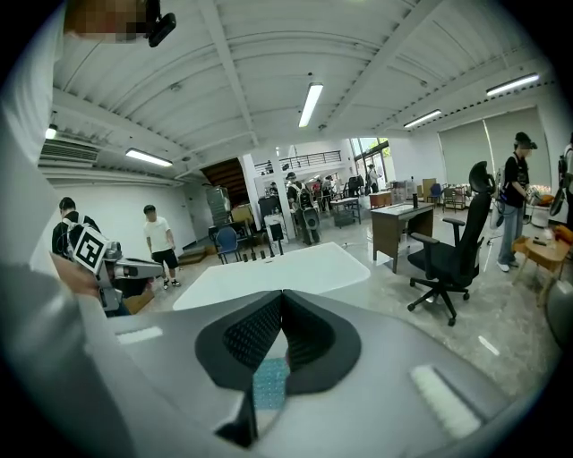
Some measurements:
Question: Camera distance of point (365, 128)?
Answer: 3.39 m

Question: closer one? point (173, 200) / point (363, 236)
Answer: Point (363, 236)

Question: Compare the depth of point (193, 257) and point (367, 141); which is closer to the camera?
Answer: Point (193, 257)

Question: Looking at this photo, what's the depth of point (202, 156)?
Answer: 3.29 m

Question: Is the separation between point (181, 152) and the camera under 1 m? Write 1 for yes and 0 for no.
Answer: 0

